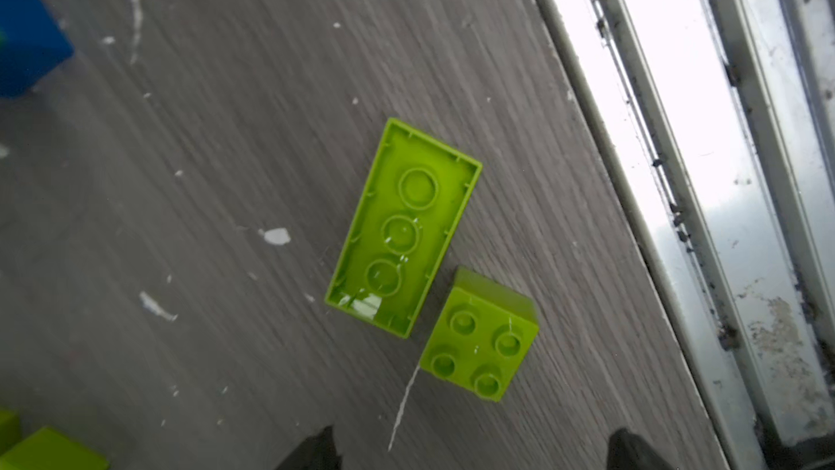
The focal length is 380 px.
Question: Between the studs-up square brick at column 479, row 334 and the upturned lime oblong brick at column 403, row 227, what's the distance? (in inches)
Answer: Approximately 1.7 inches.

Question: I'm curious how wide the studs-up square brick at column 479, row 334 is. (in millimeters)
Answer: Around 31 millimeters, I'd say.

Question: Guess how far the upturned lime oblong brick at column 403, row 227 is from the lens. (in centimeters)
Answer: It's about 13.1 centimeters away.

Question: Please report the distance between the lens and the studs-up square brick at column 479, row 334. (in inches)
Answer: 5.0 inches or so.

